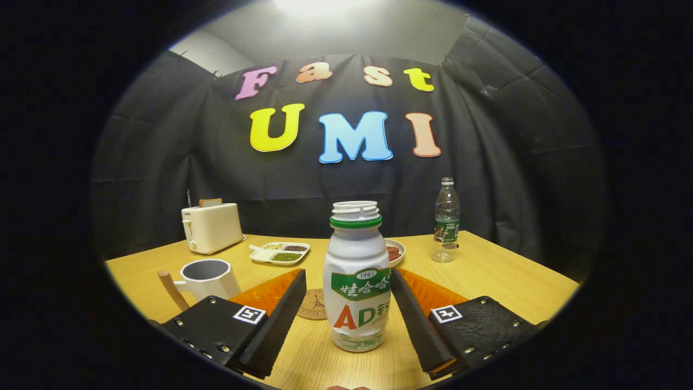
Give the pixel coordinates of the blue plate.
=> The camera can't see the blue plate from here.
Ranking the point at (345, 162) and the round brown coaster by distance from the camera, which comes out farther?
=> Out of the point at (345, 162) and the round brown coaster, the one further from the camera is the point at (345, 162).
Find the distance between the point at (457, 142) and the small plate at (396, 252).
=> Measured in 3D, the distance from the point at (457, 142) to the small plate at (396, 252) is 691 millimeters.
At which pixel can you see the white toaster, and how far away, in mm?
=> (211, 227), 392 millimeters
